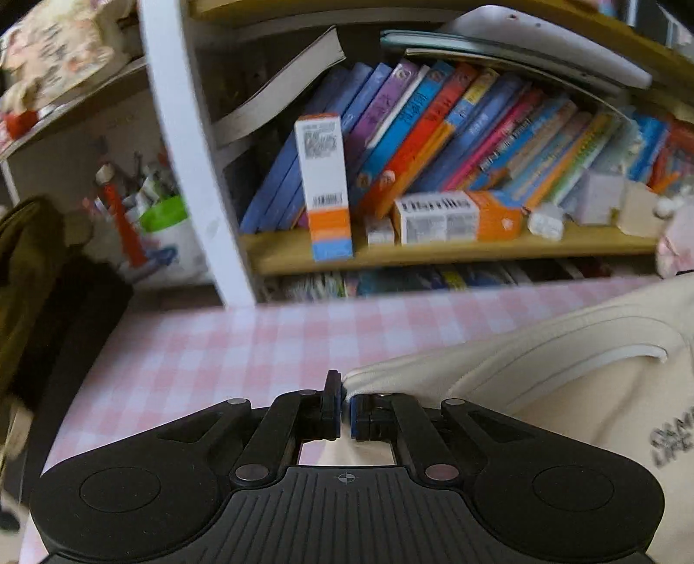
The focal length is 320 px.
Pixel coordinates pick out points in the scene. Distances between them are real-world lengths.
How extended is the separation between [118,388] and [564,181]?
1.903ft

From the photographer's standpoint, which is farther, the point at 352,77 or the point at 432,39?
the point at 352,77

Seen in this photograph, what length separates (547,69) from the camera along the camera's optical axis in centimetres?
21.8

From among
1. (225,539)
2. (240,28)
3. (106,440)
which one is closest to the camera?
(225,539)

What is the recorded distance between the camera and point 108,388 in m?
0.264

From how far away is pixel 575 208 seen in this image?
0.346 meters

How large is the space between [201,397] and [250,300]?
124 mm

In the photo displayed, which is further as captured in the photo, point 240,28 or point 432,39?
point 240,28

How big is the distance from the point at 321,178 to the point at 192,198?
0.124 metres

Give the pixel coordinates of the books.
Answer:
(430, 127)

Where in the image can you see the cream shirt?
[563,391]

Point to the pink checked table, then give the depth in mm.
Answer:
(208, 347), 302 mm

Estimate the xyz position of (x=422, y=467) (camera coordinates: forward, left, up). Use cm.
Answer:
(6.0, -1.6, -3.6)

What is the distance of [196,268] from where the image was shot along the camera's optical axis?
394 mm

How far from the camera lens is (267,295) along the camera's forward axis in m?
0.358

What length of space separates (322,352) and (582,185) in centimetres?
38.5

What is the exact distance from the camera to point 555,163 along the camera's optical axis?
1.054 feet

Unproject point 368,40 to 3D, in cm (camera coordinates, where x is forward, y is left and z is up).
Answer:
(26.9, -2.2, 28.0)

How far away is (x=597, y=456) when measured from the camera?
0.052 m

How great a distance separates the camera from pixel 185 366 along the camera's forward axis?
0.936 ft
